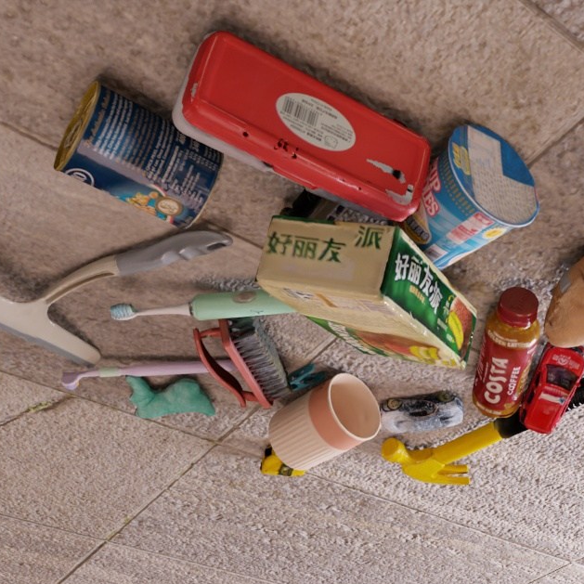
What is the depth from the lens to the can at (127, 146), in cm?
67.9
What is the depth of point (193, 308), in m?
0.825
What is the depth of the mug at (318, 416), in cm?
99.5
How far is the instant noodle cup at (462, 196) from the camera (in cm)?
73.2
